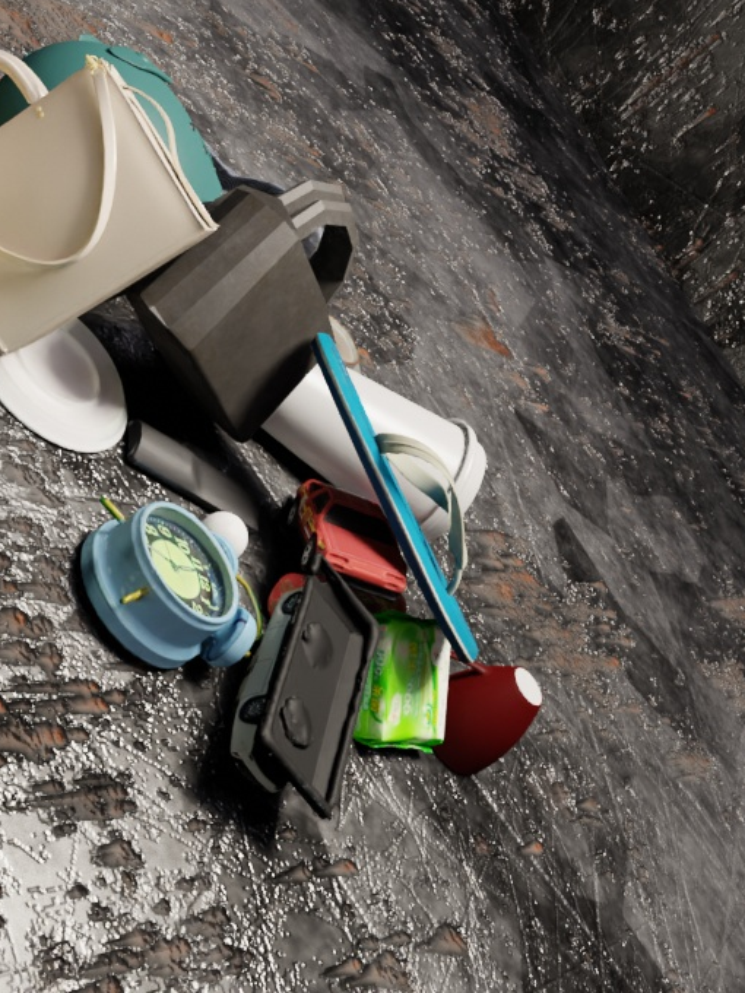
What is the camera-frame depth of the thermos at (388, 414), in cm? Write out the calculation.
Opposite edges: (286, 397), (476, 499)
True size parallel to the image plane: about 20.1 cm
Size in pixels = sqrt((476 - 286)^2 + (499 - 397)^2) = 216 px
Focal length: about 1340 px
Distance = focal length * true size / size in pixels = 1340 * 20.1 / 216 = 124.7 cm
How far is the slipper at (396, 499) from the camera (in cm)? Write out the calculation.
Opposite edges: (316, 337), (471, 665)
True size parallel to the image plane: about 29.7 cm
Size in pixels = sqrt((471 - 316)^2 + (665 - 337)^2) = 363 px
Distance = focal length * true size / size in pixels = 1340 * 29.7 / 363 = 109.6 cm
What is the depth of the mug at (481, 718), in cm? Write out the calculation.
Opposite edges: (478, 661), (478, 772)
True size parallel to the image plane: about 9.7 cm
Size in pixels = 772 - 661 = 111 px
Distance = focal length * true size / size in pixels = 1340 * 9.7 / 111 = 117.1 cm
